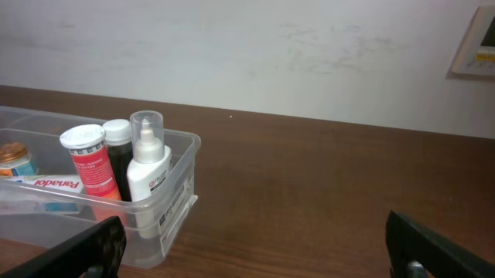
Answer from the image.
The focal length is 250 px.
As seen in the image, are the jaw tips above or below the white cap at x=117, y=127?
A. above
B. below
B
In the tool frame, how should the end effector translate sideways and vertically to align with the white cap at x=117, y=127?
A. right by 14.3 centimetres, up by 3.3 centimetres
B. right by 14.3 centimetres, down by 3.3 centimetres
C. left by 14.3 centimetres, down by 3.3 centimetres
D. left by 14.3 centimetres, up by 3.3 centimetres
C
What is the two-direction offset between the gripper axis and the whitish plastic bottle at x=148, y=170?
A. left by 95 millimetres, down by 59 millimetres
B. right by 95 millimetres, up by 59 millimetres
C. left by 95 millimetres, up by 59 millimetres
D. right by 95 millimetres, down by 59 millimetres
A
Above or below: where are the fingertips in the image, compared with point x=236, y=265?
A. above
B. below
A
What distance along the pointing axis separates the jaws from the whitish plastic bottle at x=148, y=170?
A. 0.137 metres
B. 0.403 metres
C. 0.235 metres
A
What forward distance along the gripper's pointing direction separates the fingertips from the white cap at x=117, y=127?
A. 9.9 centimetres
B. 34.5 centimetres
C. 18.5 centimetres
C
